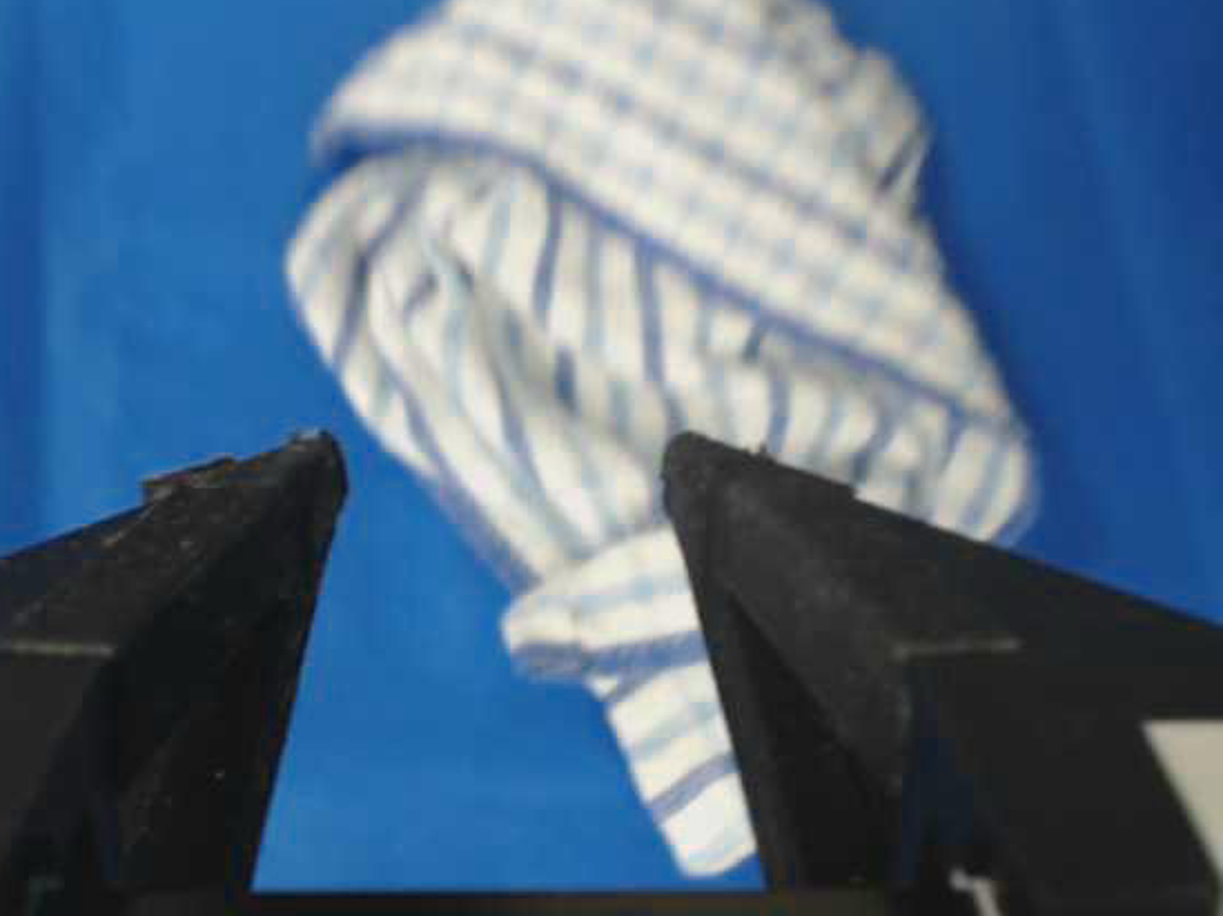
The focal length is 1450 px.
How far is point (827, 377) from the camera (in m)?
0.35
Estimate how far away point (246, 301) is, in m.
0.36
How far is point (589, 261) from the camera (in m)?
0.36
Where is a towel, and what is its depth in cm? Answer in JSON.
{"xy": [615, 223], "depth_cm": 35.9}
